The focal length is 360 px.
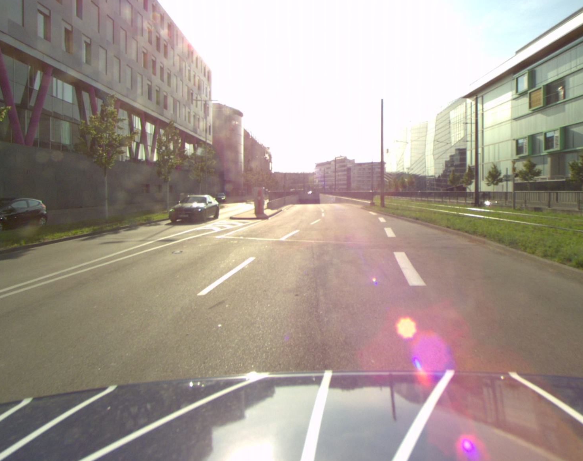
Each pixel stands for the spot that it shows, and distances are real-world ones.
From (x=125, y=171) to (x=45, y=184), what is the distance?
12522 millimetres

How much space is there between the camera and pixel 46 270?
8.81 meters

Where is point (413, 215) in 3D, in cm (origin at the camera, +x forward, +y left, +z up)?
(1633, -580, 71)

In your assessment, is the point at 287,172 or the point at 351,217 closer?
the point at 351,217

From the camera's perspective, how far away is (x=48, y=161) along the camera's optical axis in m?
30.5

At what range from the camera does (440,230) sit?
11782 millimetres

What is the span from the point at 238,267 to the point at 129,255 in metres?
3.76

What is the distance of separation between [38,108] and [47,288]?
28.7m

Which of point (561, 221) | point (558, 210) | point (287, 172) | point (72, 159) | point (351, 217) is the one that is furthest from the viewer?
point (287, 172)

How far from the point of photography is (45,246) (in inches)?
482

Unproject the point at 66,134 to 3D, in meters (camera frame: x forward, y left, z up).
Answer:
(34.66, 20.33, 8.99)

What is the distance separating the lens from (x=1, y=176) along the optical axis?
2632cm

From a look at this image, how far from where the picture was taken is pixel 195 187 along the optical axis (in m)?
67.9

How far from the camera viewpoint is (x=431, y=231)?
11566mm

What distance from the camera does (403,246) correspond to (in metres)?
9.02

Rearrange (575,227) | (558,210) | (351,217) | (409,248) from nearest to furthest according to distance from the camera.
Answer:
(409,248) < (575,227) < (351,217) < (558,210)

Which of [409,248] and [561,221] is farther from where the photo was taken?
[561,221]

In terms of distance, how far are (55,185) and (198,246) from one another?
85.1 feet

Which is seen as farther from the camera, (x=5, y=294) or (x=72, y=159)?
(x=72, y=159)

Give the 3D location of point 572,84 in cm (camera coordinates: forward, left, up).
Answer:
(4440, -3943, 2028)

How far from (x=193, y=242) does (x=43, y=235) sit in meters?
6.79

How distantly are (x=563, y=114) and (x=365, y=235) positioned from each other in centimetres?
5399

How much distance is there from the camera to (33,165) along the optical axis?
2898 centimetres
